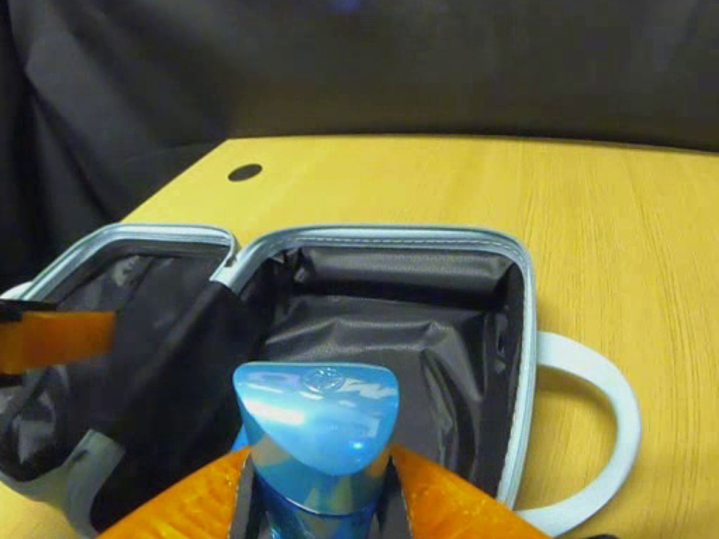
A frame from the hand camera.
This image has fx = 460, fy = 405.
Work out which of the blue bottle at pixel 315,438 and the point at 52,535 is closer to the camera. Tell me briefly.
The blue bottle at pixel 315,438 is nearer the lens.

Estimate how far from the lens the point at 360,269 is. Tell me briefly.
Its depth is about 395 mm.

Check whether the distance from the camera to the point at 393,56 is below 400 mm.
no

